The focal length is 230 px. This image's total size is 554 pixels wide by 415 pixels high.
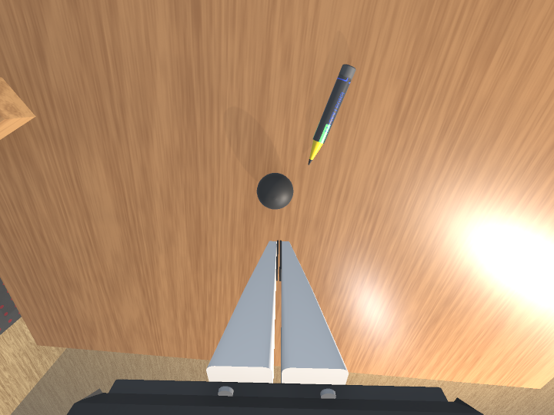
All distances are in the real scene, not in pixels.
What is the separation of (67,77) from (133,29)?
0.295 feet

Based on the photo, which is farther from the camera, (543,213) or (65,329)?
(65,329)

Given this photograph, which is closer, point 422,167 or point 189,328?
point 422,167

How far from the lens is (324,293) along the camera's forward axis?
1.211 feet

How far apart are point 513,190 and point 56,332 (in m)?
0.76

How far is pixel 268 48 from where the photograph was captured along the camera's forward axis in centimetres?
22.6

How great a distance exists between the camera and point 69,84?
24.3 cm

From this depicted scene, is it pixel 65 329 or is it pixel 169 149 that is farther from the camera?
pixel 65 329

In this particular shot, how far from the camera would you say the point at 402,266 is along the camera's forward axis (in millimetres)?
342

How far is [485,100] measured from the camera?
0.797ft

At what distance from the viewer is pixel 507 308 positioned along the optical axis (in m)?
0.38

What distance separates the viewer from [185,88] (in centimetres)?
24.3

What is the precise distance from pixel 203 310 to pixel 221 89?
0.34 m

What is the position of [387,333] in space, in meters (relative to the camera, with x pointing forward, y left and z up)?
(0.410, -0.196, -0.225)

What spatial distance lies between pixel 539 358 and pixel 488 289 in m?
0.24

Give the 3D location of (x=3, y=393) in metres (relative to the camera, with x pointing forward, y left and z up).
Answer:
(1.337, 1.585, -1.082)

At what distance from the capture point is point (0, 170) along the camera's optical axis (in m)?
0.29
